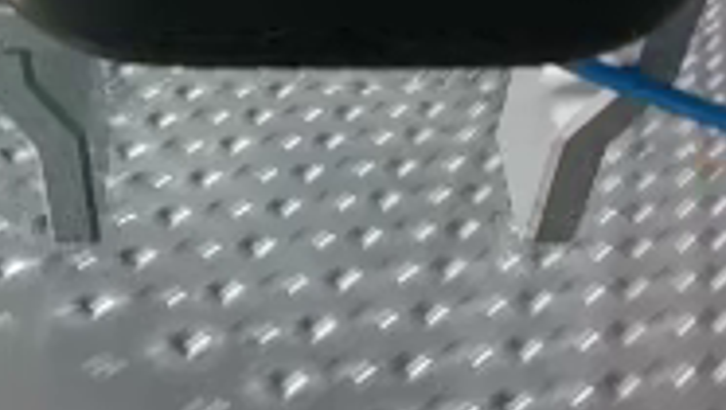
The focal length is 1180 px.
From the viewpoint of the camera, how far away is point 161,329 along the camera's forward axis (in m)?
0.22

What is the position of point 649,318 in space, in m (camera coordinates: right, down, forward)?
(0.063, 0.025, 0.275)

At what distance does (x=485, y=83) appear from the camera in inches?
14.52

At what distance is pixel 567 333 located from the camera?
0.26 meters

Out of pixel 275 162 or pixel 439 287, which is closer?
pixel 439 287

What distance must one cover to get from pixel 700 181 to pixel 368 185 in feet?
0.35

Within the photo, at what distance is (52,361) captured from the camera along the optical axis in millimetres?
207

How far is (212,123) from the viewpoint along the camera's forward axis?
0.987 ft

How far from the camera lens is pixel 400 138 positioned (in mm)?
321

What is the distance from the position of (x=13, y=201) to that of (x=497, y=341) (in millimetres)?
106

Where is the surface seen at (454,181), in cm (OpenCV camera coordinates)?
(2.3, -0.6, 30.9)

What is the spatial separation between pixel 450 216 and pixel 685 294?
5.6 cm

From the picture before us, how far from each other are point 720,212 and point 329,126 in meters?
0.11

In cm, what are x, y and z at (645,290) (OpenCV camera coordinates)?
(6.5, 2.0, 28.5)

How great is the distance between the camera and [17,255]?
230 millimetres

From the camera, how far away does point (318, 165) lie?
0.972 feet

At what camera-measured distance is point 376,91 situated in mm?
344

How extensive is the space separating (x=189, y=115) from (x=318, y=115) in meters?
0.04

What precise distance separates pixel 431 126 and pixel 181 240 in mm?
104
